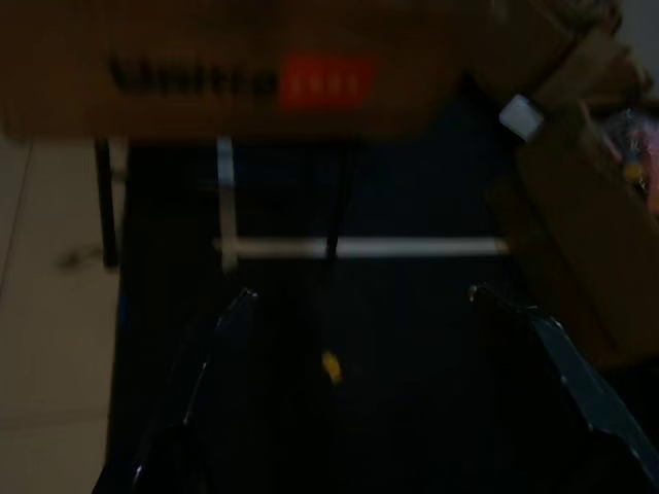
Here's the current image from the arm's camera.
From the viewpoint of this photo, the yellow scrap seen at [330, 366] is 75.3 cm away.
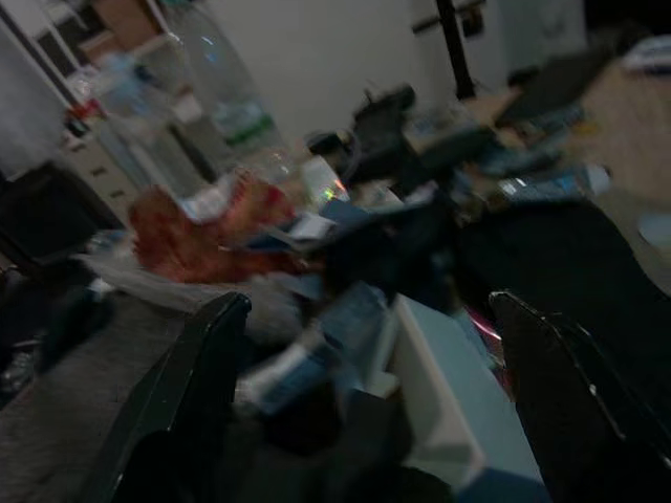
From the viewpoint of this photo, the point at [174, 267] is 27.2 cm away.
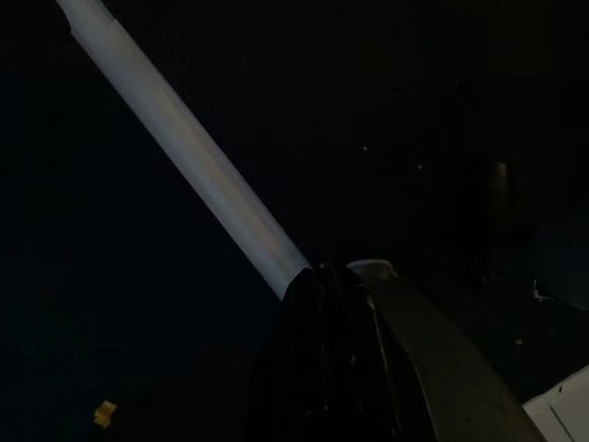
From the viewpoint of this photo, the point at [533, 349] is 65.3 cm away.
